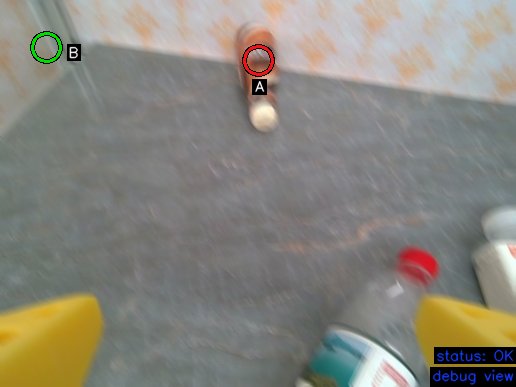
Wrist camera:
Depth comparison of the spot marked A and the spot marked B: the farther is the spot marked B.
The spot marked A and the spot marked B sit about thirty-seven centimetres from each other.
